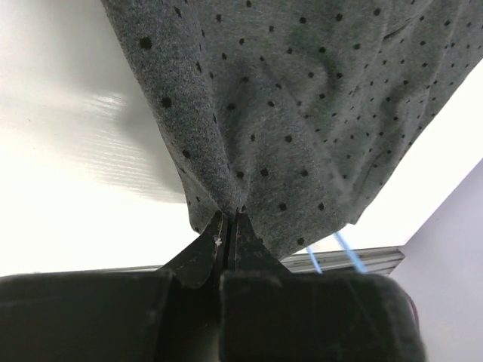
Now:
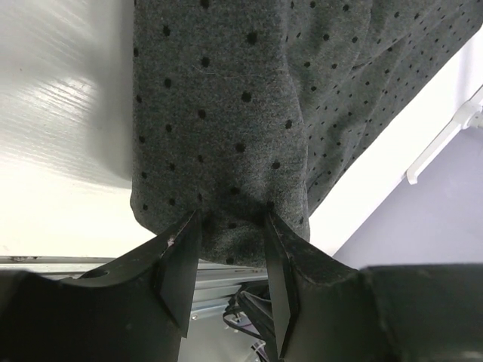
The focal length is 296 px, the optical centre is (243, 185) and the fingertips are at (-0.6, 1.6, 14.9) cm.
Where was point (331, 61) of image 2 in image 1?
[352, 41]
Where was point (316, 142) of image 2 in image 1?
[367, 122]
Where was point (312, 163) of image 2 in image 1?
[367, 144]
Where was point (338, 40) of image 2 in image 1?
[355, 17]
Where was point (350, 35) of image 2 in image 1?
[370, 8]
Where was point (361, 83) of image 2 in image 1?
[413, 44]
